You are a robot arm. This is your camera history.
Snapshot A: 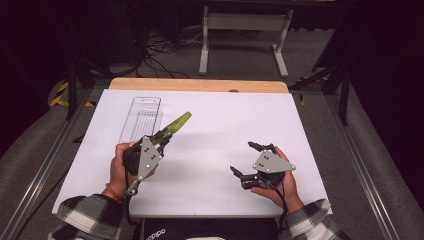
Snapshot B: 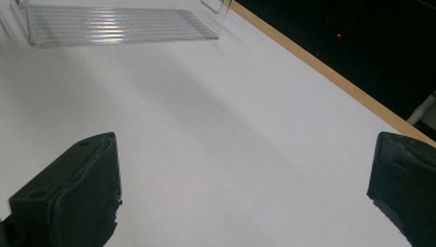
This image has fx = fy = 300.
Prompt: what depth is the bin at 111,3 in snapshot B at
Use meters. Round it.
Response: 0.42 m

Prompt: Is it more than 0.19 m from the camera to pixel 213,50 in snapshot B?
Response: Yes

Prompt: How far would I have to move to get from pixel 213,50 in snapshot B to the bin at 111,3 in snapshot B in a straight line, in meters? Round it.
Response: 0.16 m

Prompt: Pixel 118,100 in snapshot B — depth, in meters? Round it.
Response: 0.28 m

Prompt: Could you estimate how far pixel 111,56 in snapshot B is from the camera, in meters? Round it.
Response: 0.33 m

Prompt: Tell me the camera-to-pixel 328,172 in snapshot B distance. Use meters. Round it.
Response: 0.29 m

